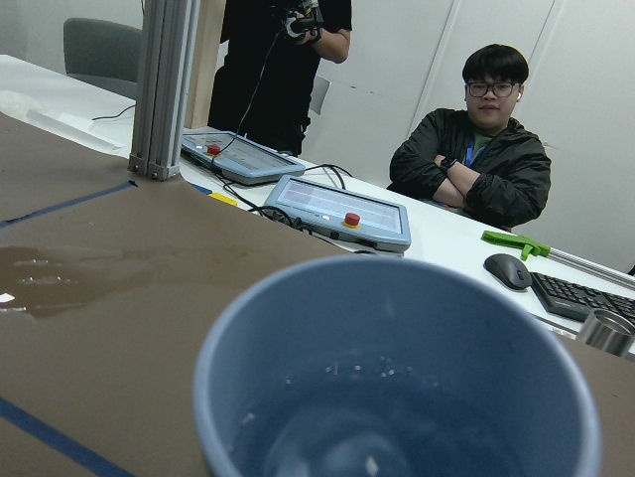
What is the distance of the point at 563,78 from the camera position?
210.6 cm

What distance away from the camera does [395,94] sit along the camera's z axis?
238.0 centimetres

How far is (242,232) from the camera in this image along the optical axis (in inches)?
23.05

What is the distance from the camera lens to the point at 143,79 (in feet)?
1.978

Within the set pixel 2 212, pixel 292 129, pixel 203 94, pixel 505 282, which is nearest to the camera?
pixel 2 212

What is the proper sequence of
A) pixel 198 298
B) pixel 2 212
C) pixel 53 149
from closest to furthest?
pixel 198 298, pixel 2 212, pixel 53 149

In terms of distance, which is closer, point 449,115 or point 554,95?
point 449,115

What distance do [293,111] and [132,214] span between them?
1214 mm

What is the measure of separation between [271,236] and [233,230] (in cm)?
4.9

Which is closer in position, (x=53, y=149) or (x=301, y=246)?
(x=301, y=246)

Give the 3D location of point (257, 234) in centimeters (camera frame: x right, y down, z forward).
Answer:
(-7.9, -0.4, 59.0)

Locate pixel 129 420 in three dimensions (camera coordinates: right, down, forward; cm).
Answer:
(-12.3, 11.9, 29.7)

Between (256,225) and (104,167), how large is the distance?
24.0cm

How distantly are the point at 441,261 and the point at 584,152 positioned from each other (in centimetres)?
167.6

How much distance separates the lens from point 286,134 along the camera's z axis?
1.666 meters

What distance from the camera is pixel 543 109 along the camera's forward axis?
2.174 m

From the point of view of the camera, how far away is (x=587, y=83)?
6.829ft

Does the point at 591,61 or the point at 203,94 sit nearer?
the point at 203,94

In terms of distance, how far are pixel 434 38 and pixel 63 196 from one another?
210.2 centimetres

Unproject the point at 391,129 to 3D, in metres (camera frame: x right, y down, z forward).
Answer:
(0.387, -0.571, 2.446)

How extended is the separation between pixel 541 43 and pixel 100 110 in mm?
1889

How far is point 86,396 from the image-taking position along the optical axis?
306 millimetres

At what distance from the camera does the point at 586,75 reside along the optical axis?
6.797 feet
